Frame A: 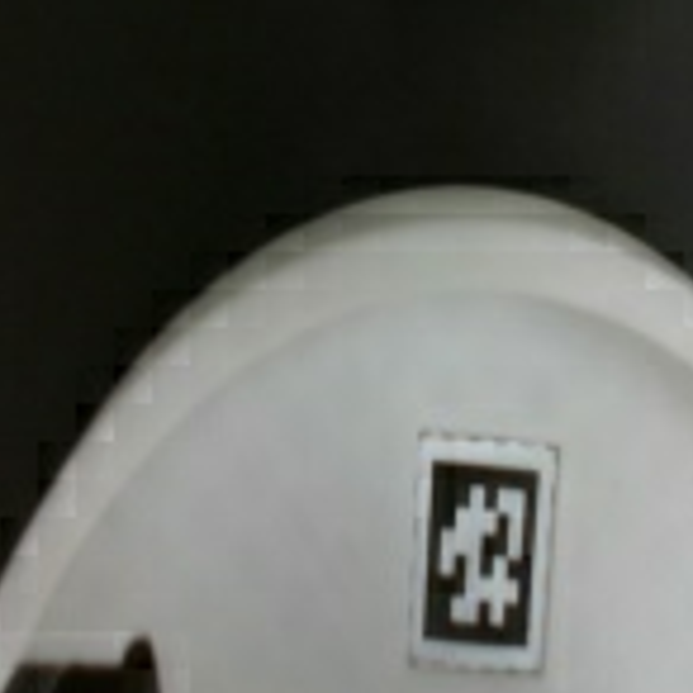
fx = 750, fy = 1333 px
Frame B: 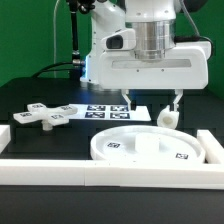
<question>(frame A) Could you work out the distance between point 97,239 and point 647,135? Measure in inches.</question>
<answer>3.8</answer>
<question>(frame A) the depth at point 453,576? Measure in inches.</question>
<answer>5.4</answer>
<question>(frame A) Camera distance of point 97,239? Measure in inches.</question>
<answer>5.3</answer>
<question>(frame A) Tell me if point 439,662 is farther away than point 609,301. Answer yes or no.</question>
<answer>yes</answer>
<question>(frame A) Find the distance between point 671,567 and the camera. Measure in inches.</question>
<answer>5.4</answer>
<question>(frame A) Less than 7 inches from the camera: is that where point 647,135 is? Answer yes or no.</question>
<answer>yes</answer>
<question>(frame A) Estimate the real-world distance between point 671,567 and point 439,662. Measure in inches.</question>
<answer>1.8</answer>
